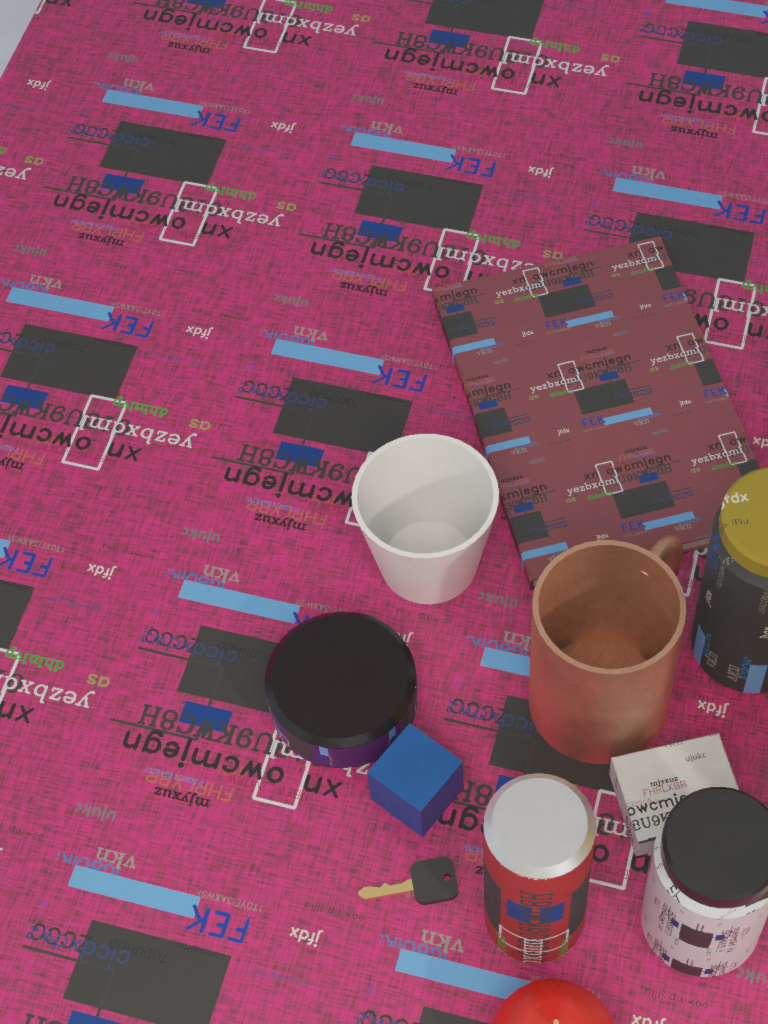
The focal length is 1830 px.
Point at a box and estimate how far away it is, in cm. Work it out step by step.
Location: (665, 783)
Opposite edges: (620, 809), (733, 774)
Span in the image = √((733 − 620)² + (809 − 774)²) = 118 px
True span ≈ 6.4 cm
Depth = focal length × true span / span in the image = 1830 × 6.4 / 118 = 99.3 cm
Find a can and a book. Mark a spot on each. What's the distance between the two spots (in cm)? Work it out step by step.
Can: pixel (341, 689), depth ≈ 101.3 cm
Book: pixel (594, 401), depth ≈ 113.4 cm
Difference in the image plane ≈ 22.7 cm
Depth difference = 113.4 − 101.3 = 12.1 cm
Distance = √(difference in the image plane² + depth difference²) = √(22.7² + 12.1²) = 25.7 cm
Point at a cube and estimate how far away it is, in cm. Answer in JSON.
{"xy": [416, 780], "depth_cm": 98.0}
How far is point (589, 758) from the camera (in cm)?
101.5
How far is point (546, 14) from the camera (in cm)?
133.0
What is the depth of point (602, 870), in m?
0.99
